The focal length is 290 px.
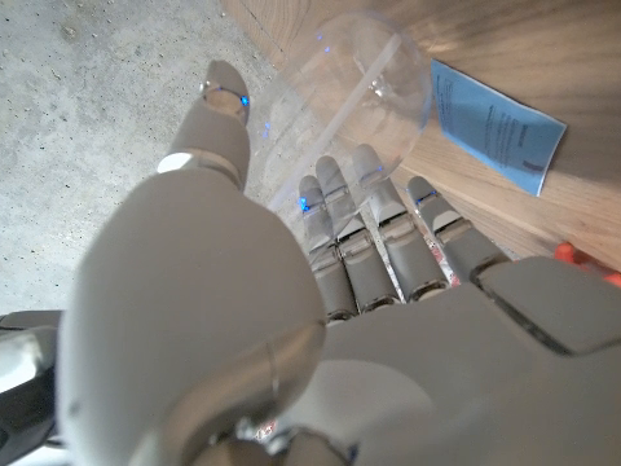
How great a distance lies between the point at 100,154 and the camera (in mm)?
701

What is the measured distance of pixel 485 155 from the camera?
18.1 cm

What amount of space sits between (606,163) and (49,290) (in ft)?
3.507

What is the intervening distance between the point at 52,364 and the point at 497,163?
0.298 meters

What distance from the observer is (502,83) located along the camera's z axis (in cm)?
13.0

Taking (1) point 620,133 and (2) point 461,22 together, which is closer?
(1) point 620,133

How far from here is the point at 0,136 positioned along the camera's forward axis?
654mm

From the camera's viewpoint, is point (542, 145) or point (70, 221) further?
point (70, 221)

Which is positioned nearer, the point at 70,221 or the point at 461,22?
the point at 461,22

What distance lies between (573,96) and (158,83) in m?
0.757

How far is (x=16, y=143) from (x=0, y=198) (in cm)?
13.0

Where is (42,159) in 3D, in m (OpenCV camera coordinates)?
(-0.593, -0.148, 0.684)

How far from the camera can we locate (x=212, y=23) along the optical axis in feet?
2.120

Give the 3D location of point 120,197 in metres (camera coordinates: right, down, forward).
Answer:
(-0.464, -0.079, 0.744)

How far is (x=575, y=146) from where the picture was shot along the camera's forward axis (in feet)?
0.398

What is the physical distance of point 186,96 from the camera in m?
0.688

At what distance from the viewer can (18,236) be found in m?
0.733

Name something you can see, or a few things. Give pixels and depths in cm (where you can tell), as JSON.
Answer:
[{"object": "clear bottle", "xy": [355, 78]}, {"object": "packet", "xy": [492, 126], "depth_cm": 15.4}]
